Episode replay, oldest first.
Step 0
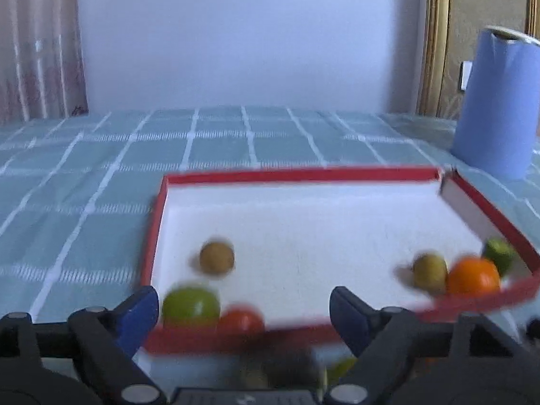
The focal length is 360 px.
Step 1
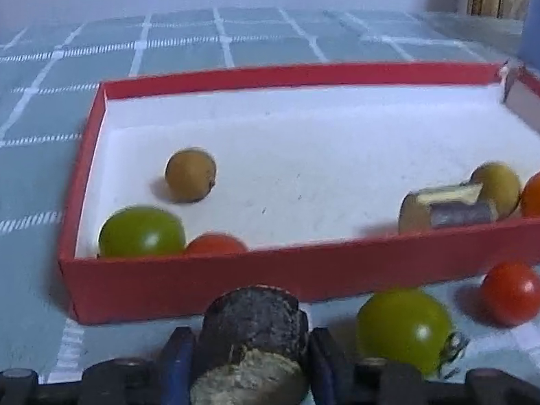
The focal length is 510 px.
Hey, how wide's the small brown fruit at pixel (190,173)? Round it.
3 cm
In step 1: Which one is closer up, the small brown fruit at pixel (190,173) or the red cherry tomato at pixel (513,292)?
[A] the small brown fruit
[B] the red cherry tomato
[B]
